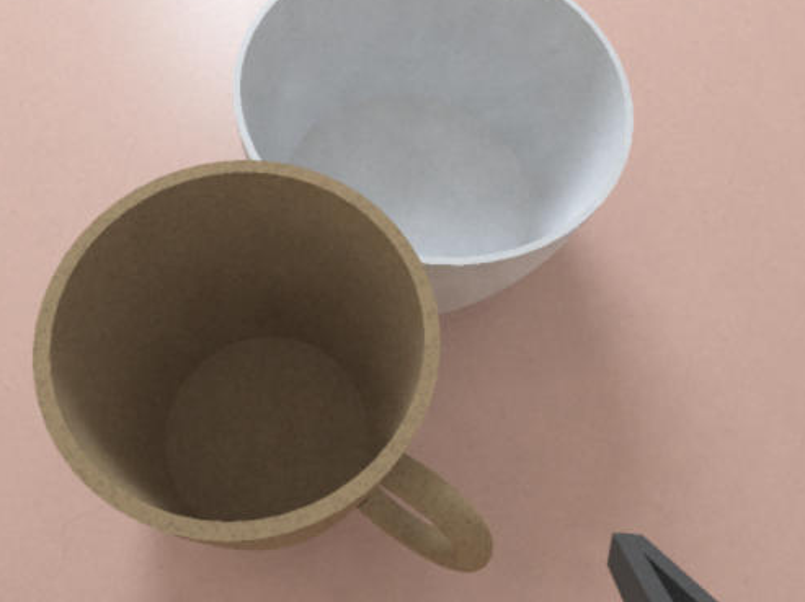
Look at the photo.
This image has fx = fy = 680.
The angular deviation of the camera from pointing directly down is 24 deg.
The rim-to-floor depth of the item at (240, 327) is 0.114 metres.
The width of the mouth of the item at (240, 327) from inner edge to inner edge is 0.087 metres.
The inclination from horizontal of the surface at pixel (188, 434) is 0 deg.
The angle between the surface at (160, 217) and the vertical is 1 deg.
